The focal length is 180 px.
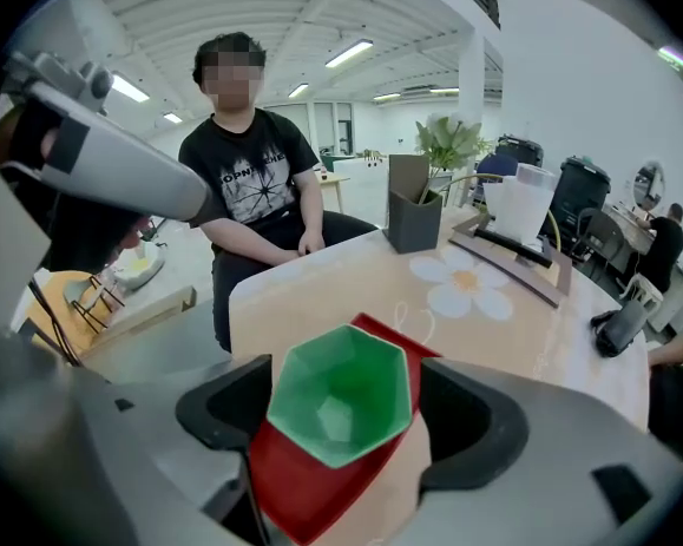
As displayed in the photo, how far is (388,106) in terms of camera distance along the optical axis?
3.821 metres

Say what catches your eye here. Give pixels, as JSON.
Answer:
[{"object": "green cup", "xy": [342, 396]}, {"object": "red tray", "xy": [304, 492]}]

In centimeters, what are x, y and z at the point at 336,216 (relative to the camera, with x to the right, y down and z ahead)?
(-2.0, -23.0, 70.1)

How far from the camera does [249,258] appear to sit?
51.8 centimetres

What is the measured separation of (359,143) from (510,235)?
571.3 centimetres

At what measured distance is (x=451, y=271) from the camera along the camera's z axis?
26.0 centimetres

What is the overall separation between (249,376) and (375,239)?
32.0 centimetres

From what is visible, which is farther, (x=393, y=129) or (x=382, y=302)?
(x=393, y=129)

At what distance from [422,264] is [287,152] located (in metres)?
0.583

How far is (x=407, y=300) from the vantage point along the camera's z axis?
0.230 m

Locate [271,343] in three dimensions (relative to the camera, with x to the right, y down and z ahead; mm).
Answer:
(-82, 84, 196)

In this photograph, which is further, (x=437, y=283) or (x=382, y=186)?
(x=382, y=186)

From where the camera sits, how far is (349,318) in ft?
0.710

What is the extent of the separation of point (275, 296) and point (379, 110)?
619.3 cm

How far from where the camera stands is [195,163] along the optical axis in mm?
383

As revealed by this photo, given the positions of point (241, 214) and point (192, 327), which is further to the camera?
point (192, 327)

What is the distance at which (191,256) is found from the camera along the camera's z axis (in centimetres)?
202.7

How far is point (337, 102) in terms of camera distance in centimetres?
373.0
